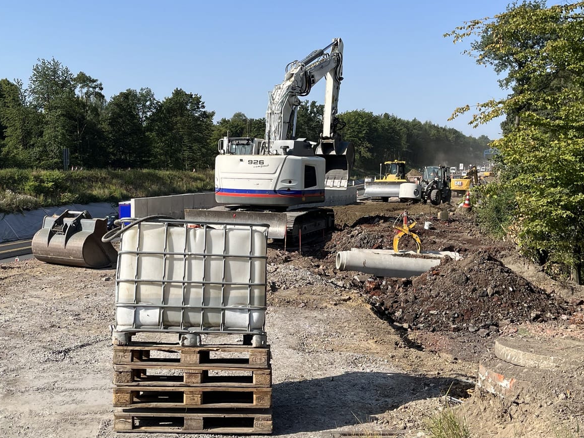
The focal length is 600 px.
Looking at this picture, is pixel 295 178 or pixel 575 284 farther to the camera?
pixel 295 178

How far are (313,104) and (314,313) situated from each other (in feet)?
213

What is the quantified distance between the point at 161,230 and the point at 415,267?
9.17m

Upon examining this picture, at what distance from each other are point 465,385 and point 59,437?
477 centimetres

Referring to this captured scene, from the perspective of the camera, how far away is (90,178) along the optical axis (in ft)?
126

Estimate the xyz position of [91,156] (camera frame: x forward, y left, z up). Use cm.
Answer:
(4614, 1579, 493)

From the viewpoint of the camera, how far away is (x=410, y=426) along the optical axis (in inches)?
234

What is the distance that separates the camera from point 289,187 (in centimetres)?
1722

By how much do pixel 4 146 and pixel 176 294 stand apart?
44.5 m

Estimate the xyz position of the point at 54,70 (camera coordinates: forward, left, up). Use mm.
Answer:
(50498, 20464, 12778)

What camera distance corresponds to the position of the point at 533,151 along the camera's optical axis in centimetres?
1122

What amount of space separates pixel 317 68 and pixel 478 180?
22.1 meters

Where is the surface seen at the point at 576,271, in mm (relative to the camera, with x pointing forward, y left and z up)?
(12747, -5840, -1073)

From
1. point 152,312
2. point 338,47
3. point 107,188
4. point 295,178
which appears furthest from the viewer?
point 107,188

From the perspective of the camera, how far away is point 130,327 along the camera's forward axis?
19.1 ft

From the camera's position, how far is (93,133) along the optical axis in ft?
151

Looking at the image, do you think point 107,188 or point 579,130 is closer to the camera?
point 579,130

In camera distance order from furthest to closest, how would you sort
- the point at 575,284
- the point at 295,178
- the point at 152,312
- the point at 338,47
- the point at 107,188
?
1. the point at 107,188
2. the point at 338,47
3. the point at 295,178
4. the point at 575,284
5. the point at 152,312

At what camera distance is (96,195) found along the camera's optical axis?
1436 inches

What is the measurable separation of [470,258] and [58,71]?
47.1m

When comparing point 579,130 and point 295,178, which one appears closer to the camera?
point 579,130

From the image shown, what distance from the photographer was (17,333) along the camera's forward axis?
30.0 ft

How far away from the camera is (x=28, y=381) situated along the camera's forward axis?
23.3 ft
